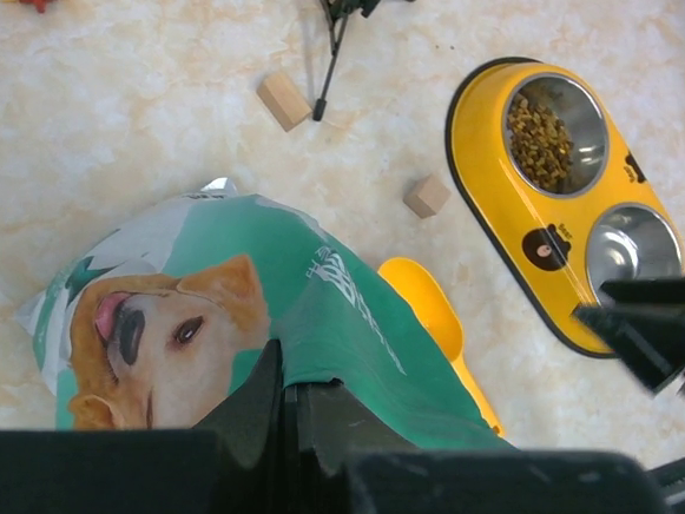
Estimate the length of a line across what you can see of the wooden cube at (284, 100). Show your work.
Physical size ≈ 5.3 cm
Edges: (266, 77), (301, 122)
Apparent size = √((301 − 266)² + (122 − 77)²) = 57 px
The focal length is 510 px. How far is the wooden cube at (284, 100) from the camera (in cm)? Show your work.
Depth = focal length × physical size / apparent size = 510 × 5.3 / 57 = 47.4 cm
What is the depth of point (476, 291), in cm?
55.9
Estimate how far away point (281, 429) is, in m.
0.09
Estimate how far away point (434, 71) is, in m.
0.56
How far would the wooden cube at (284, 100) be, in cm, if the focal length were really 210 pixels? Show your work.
Depth = focal length × physical size / apparent size = 210 × 5.3 / 57 = 19.5 cm
